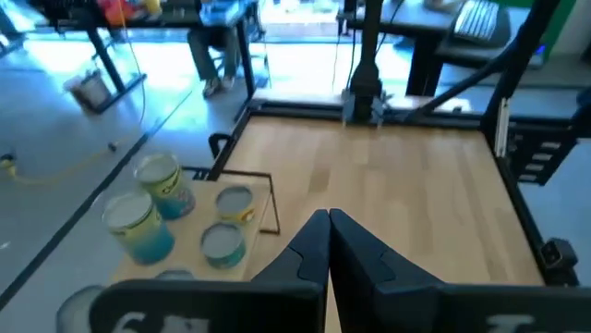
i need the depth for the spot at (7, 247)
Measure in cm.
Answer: 174.2 cm from the camera.
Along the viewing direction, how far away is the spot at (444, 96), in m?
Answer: Roughly 0.837 m from the viewpoint.
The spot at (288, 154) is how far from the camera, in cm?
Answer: It's roughly 84.5 cm from the lens.
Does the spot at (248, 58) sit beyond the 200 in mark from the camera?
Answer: No.
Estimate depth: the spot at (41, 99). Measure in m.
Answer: 3.085 m.
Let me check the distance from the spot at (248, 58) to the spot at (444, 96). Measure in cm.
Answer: ~202.5 cm
